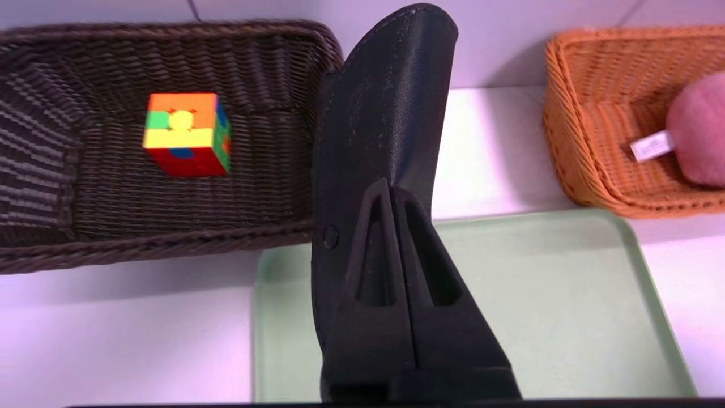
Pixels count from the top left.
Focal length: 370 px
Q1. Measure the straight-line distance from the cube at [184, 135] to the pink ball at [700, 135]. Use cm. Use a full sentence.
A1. From the cube at [184, 135] to the pink ball at [700, 135] it is 50.0 cm.

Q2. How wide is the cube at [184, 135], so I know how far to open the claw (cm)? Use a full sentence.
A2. The span of the cube at [184, 135] from edge to edge is 7.3 cm.

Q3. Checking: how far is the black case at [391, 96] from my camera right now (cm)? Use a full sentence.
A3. Seen from the camera, the black case at [391, 96] lies at a depth of 12.0 cm.

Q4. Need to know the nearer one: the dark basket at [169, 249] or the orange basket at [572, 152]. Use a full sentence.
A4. Comparing the dark basket at [169, 249] and the orange basket at [572, 152], the smaller distance from the camera belongs to the dark basket.

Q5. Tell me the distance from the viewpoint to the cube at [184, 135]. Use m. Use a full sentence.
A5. From the lens, the cube at [184, 135] is about 0.305 m away.

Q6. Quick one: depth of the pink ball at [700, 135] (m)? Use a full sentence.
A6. The distance between the lens and the pink ball at [700, 135] is 0.371 m.

